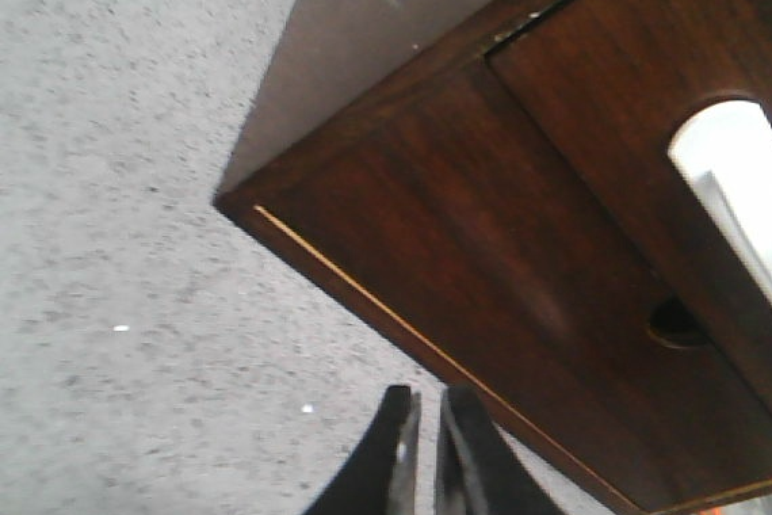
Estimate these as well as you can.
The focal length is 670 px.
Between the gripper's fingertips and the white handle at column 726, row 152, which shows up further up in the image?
the white handle at column 726, row 152
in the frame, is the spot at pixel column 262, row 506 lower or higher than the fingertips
lower
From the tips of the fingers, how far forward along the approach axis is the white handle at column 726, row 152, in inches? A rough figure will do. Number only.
4
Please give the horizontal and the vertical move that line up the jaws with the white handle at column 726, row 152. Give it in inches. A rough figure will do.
right by 4; up by 1
